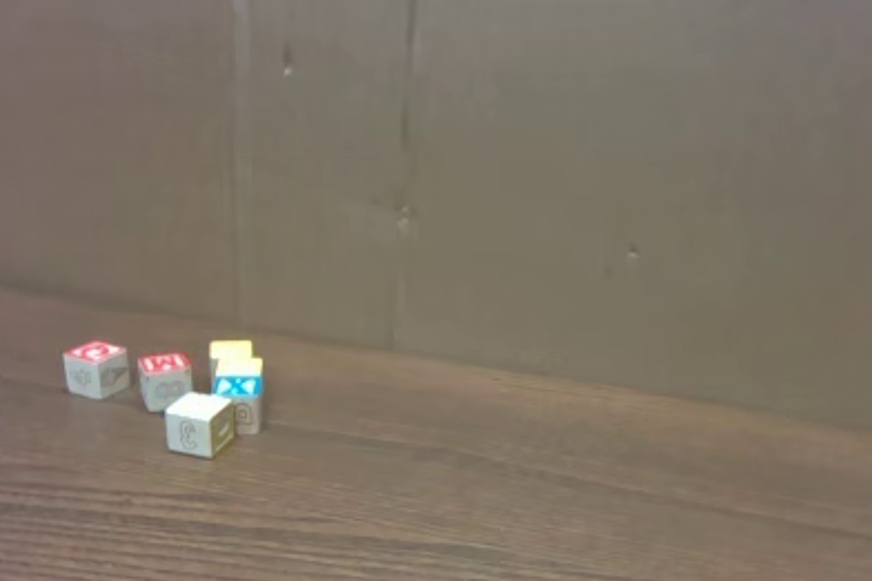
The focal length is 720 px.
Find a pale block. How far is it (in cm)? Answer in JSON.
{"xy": [201, 412], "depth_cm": 45.1}
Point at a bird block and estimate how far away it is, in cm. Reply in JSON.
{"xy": [241, 370], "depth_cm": 50.8}
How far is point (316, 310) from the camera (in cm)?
64.5
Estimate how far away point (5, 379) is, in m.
0.523
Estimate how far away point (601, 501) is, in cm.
46.6
